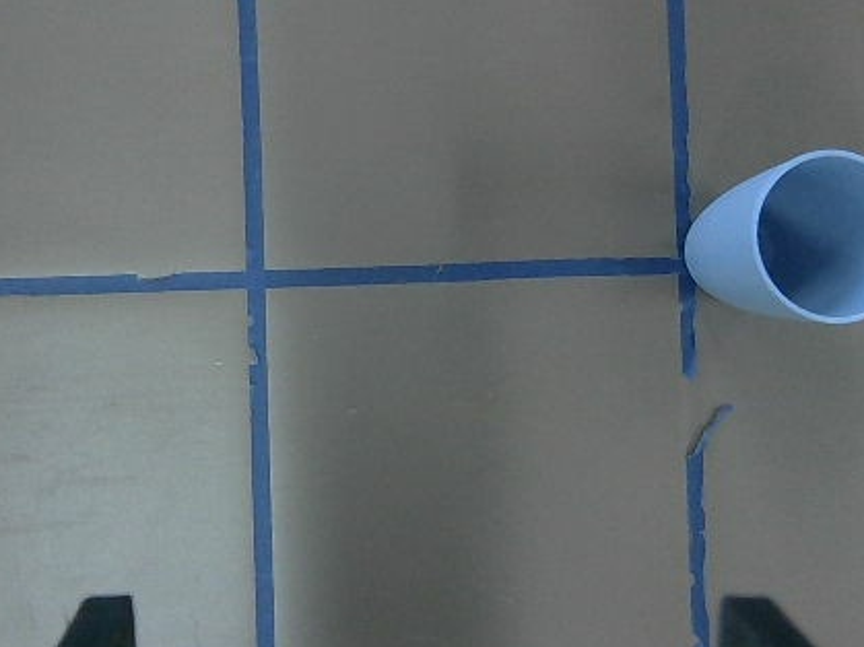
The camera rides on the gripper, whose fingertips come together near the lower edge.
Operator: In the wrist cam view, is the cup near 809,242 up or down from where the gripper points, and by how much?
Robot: Aligning the fingers with the cup near 809,242, as seen in the wrist camera, takes a vertical move of 1.6 inches up.
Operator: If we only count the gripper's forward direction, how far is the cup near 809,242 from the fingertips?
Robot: The approach-axis offset between the TCP and the cup near 809,242 is 13.7 inches.
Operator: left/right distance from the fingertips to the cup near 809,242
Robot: Laterally, the cup near 809,242 lies away from the gripper tips by 9.1 inches right.
